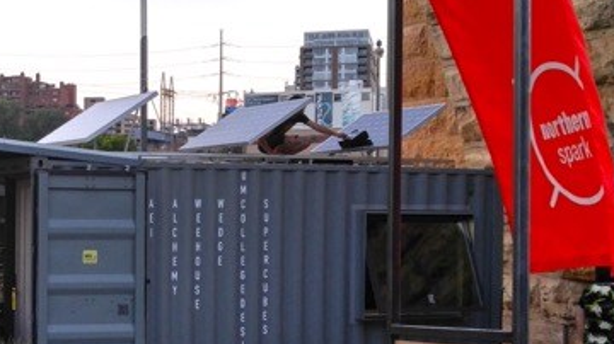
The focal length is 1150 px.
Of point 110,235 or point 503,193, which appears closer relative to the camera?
point 503,193

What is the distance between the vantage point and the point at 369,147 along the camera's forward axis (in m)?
13.3

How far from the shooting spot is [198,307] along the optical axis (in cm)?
1171

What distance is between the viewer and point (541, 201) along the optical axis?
5333 mm

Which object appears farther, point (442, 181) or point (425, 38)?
point (425, 38)

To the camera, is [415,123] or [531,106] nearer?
[531,106]

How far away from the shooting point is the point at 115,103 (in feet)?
48.9

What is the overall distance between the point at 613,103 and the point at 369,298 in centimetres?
388

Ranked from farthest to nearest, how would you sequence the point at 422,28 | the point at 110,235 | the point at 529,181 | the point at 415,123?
1. the point at 422,28
2. the point at 415,123
3. the point at 110,235
4. the point at 529,181

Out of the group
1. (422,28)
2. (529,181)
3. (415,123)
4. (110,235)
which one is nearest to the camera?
(529,181)

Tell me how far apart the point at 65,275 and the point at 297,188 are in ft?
8.69

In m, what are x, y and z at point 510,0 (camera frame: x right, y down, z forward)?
(0.92, -0.78, 5.31)

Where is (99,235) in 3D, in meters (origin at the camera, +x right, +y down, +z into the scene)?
(-2.04, 0.63, 11.28)

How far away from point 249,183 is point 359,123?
11.7 feet

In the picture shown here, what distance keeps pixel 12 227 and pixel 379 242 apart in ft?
13.1

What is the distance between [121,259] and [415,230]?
3422 mm

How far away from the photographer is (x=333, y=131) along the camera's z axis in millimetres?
14087

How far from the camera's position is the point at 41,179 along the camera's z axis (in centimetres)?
1103

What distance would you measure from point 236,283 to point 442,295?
98.4 inches

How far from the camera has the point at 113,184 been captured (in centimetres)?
1136

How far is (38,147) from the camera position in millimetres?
11004

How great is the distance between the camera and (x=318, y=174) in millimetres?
12366

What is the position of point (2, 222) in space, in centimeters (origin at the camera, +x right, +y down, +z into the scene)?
(-335, 56, 1250)
